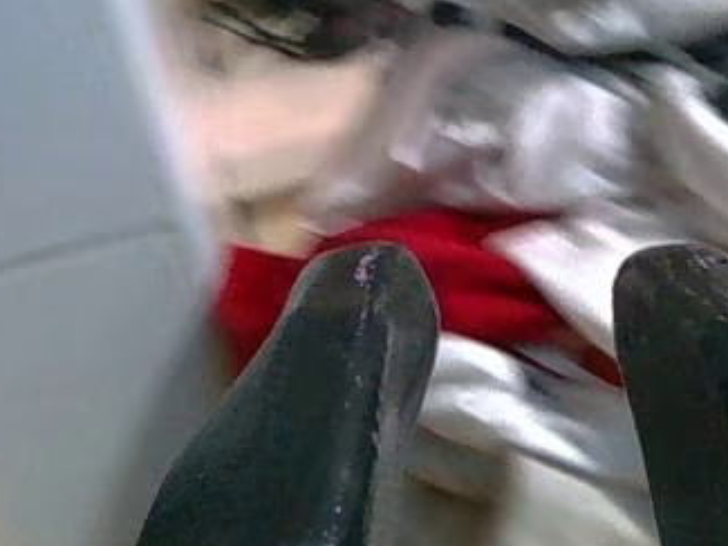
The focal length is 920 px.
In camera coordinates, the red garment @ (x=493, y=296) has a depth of 28 centimetres.
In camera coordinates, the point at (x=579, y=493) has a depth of 25 centimetres.
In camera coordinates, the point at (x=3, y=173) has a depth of 34 centimetres.
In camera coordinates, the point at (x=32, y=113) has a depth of 34 centimetres.
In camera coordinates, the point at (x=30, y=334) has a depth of 37 centimetres.
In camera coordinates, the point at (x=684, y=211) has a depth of 29 centimetres.
